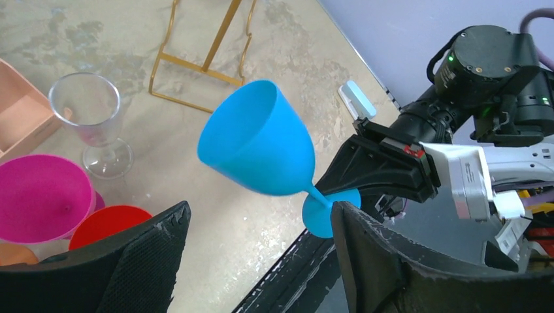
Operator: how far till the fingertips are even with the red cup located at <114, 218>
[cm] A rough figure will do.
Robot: 7 centimetres or so.
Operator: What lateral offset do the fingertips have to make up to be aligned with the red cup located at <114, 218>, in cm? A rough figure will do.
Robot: 16 centimetres to the left, approximately.
